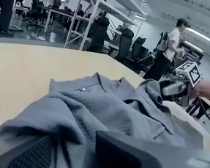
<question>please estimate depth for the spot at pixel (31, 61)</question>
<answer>Approx. 0.322 m</answer>
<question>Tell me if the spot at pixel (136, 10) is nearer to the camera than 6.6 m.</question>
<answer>Yep</answer>
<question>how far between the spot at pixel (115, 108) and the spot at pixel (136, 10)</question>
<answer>Approx. 3.665 m</answer>
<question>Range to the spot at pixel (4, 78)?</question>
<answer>Approx. 0.199 m</answer>
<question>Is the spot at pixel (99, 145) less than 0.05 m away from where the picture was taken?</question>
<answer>Nope</answer>
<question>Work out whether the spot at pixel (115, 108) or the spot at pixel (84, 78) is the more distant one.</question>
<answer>The spot at pixel (84, 78)</answer>
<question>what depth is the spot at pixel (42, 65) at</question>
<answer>Approx. 0.333 m</answer>
